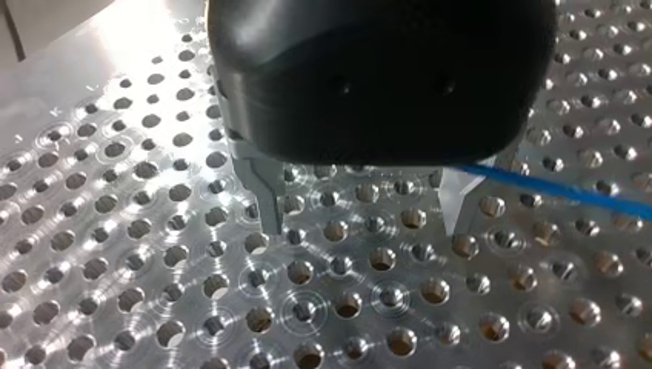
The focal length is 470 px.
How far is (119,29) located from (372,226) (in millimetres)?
180

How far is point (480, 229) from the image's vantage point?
16.3 centimetres

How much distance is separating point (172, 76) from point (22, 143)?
71 millimetres

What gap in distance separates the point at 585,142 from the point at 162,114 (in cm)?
17.6

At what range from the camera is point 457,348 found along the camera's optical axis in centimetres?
14.0

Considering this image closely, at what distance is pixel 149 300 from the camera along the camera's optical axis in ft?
0.515

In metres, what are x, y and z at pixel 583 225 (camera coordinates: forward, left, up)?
(0.162, -0.087, -0.009)

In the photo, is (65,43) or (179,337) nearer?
(179,337)

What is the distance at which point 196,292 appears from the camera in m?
0.157

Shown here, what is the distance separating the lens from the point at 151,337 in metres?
0.150

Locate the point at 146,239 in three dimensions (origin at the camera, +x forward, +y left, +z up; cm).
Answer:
(17.1, 6.7, -1.5)

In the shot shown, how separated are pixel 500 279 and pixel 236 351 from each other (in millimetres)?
87

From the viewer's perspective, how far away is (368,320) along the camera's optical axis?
0.147 meters

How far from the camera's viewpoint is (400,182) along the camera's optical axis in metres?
0.178

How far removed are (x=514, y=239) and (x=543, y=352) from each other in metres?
0.039

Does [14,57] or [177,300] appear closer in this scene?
[177,300]

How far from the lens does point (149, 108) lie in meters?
0.211

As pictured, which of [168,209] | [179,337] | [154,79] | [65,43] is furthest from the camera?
[65,43]

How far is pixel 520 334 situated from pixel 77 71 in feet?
0.744

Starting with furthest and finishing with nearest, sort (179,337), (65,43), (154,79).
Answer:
(65,43)
(154,79)
(179,337)

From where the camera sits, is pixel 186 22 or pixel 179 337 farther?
pixel 186 22

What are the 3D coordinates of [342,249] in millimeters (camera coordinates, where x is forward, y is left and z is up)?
(162, -4, -18)

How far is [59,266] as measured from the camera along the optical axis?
167mm
